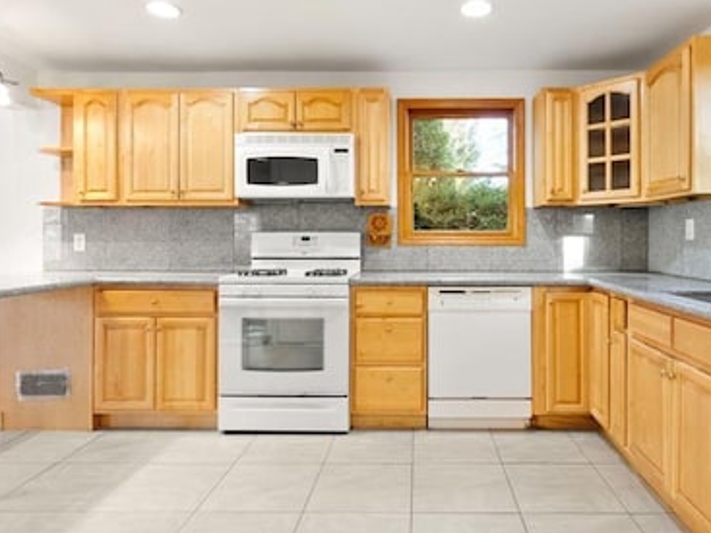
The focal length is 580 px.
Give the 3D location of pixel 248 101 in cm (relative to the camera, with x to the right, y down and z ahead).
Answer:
(-67, -107, 379)

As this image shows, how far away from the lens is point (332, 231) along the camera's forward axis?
160 inches

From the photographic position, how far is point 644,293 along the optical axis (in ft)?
8.10

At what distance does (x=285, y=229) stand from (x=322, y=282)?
2.59ft

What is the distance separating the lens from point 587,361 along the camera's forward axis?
11.0 ft

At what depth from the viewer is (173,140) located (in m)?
3.87

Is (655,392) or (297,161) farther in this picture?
(297,161)

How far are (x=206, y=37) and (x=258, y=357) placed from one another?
1.91 metres

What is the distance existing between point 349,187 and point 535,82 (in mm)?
1514

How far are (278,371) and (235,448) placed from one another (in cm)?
47

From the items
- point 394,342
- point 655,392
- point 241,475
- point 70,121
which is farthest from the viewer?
point 70,121

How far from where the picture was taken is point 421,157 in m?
4.09

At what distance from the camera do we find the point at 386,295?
3.51m

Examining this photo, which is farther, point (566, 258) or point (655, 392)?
point (566, 258)

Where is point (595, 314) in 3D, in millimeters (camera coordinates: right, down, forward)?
(1379, 275, 3220)

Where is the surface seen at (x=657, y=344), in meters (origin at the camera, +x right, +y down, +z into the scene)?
(1.28, 0.33, 2.36)

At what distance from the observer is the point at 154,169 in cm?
391

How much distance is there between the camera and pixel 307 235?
13.2 feet

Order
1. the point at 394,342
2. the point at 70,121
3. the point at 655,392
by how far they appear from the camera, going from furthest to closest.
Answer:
the point at 70,121 > the point at 394,342 > the point at 655,392

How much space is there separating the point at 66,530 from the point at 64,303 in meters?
1.61

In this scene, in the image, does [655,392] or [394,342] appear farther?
[394,342]

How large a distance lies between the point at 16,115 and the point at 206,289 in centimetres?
200

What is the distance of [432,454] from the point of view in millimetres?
3132
